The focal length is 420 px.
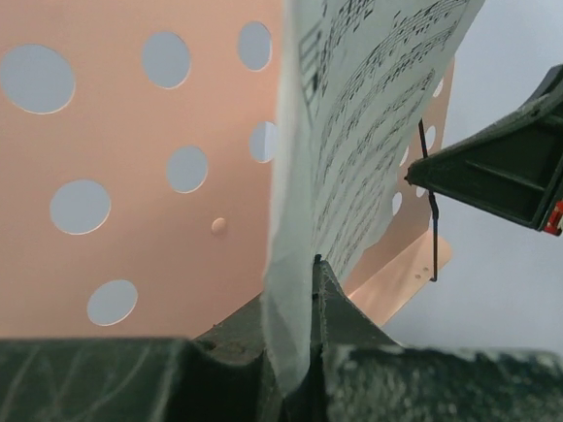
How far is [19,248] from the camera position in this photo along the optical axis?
140mm

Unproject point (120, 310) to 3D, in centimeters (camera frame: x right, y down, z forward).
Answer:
(-6.3, 4.0, 17.3)

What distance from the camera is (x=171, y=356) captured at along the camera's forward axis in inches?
1.31

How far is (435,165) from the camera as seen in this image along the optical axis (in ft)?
0.825

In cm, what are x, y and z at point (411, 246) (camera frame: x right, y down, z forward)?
(11.5, 3.2, 36.3)

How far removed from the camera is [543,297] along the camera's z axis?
689 mm

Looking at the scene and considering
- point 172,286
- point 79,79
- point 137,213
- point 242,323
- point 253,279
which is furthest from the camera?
point 253,279

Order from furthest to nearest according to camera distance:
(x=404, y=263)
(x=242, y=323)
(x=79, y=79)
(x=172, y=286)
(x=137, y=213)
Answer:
(x=404, y=263)
(x=172, y=286)
(x=137, y=213)
(x=79, y=79)
(x=242, y=323)

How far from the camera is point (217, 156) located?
19.0 cm

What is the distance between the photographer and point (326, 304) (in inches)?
3.82

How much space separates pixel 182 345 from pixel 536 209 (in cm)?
25.5

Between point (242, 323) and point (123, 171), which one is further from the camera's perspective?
point (123, 171)

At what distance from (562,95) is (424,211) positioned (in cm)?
16.8

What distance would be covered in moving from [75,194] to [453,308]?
78.6 centimetres

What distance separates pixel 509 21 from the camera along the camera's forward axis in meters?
0.544

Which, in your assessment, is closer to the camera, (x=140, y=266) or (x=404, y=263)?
(x=140, y=266)

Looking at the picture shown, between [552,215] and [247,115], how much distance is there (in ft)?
0.591

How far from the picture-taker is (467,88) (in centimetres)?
61.4

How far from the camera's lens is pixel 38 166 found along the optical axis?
13.8 cm

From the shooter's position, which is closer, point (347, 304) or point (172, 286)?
point (347, 304)

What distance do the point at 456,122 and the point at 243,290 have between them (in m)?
0.537

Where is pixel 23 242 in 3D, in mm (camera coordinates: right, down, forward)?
(-81, 10, 140)

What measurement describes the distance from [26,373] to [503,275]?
0.802 m
